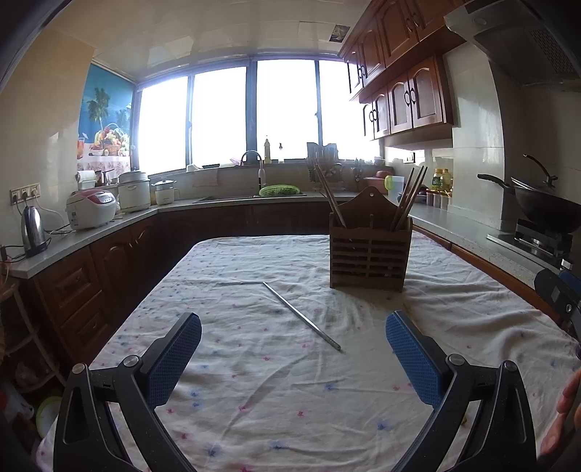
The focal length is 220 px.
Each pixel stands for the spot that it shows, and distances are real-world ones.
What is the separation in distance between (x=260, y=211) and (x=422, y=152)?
143.2 cm

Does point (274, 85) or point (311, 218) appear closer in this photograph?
point (311, 218)

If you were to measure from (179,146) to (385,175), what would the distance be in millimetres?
2199

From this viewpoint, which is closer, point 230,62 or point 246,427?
point 246,427

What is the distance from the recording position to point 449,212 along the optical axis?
1007 mm

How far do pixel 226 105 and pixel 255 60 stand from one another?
627 millimetres

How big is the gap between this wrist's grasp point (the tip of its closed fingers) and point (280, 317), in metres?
0.240

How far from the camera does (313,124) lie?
2.157 metres

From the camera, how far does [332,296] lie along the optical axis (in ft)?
1.350

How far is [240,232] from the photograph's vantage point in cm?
158.9

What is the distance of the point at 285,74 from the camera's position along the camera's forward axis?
1914 mm

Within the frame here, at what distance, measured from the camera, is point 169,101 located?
184.5 centimetres

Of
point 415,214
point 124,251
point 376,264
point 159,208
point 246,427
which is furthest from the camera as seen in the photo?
point 159,208

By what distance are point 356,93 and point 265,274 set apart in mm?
2077

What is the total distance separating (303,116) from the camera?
211.9 centimetres

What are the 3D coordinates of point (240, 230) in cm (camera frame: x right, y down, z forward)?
(-38.5, -13.1, 158.2)

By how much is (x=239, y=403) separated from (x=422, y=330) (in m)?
0.283

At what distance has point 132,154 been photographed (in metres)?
1.899

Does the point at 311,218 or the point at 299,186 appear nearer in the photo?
the point at 311,218

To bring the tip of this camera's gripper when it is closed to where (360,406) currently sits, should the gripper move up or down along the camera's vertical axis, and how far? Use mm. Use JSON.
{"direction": "down", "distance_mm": 134}

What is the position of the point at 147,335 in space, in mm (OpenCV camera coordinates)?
(-236, 141, 286)

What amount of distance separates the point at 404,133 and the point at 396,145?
630 mm

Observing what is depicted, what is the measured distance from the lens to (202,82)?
185.2cm

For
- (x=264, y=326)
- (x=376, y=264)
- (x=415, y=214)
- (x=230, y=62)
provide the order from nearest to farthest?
(x=264, y=326) < (x=376, y=264) < (x=415, y=214) < (x=230, y=62)

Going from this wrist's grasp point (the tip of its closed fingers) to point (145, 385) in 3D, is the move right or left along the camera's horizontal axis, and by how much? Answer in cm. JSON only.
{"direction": "left", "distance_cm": 5.0}

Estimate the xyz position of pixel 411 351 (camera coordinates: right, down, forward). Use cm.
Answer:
(4.9, 4.3, 7.7)

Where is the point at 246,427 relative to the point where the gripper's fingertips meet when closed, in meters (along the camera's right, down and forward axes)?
(-0.047, 0.145, 0.038)
